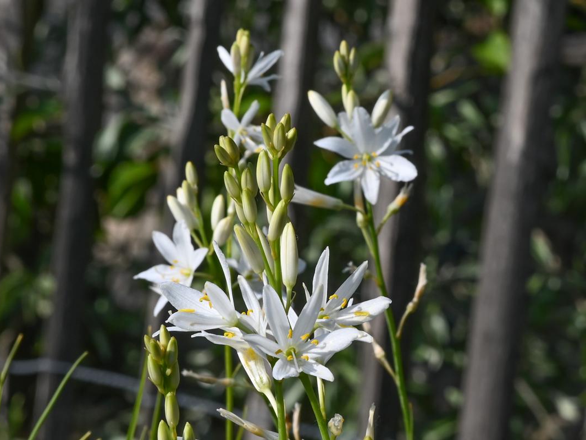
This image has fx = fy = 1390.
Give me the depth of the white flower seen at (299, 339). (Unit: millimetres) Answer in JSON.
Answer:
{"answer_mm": 437}
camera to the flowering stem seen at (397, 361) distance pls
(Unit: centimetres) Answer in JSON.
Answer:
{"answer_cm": 50.6}
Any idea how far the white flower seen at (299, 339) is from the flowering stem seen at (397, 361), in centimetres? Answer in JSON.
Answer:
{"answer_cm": 8.0}
